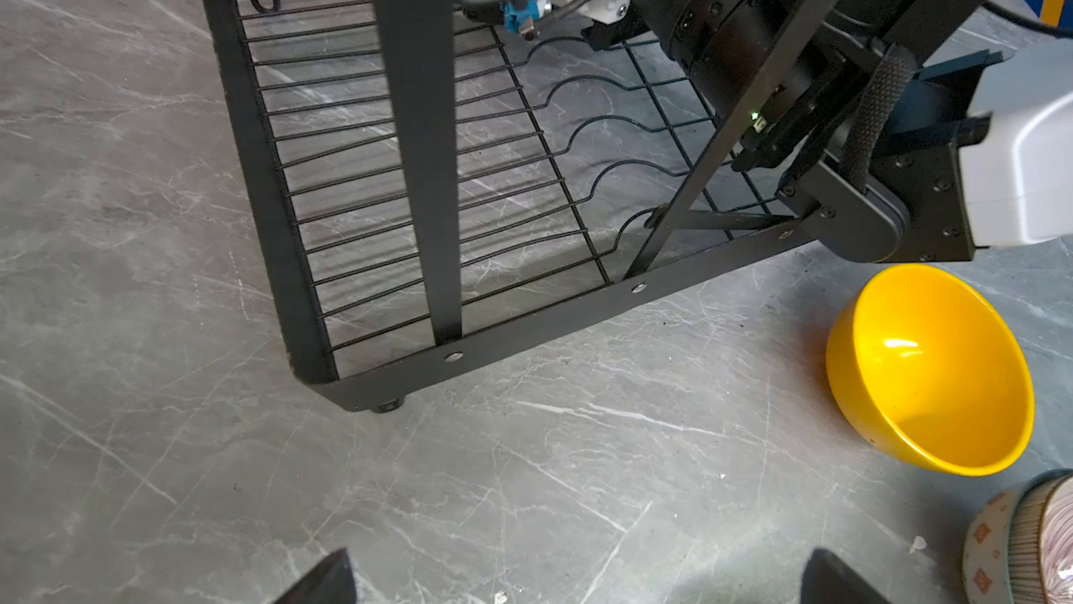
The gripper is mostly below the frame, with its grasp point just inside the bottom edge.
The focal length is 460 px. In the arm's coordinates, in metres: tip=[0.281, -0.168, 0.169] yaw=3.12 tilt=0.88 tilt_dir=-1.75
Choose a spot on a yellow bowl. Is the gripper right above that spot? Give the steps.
Yellow bowl: at (930, 371)
Where the gripper would land: (518, 545)
Error right in the picture ≈ 0.260 m
Error up in the picture ≈ 0.093 m
Picture right, in the arm's axes = (cos(yaw), sin(yaw)) = (cos(3.12), sin(3.12)) = (-1.000, 0.022)
Picture up, in the arm's axes = (-sin(yaw), cos(yaw)) = (-0.022, -1.000)
Move = error right × picture right + error up × picture up = 0.260 × (-1.000, 0.022) + 0.093 × (-0.022, -1.000) = (-0.262, -0.087) m
Target = tip + move = (0.281, -0.168) + (-0.262, -0.087) = (0.019, -0.255) m
Length of the move = √((-0.262)² + (-0.087)²) = 0.276 m
Lined up (within 0.02 m)? 0.276 ≥ 0.02, so no
